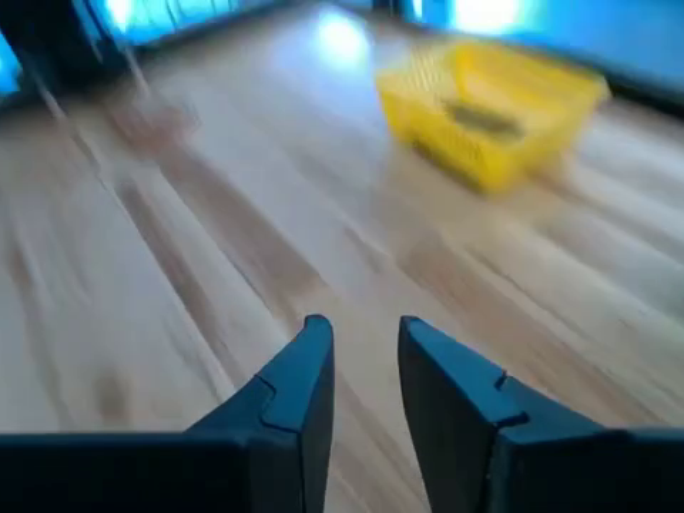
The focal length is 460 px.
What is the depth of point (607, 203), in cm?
33.2
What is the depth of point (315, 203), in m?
0.380
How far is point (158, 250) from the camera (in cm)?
36.7
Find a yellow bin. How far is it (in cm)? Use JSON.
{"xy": [490, 106], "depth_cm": 42.7}
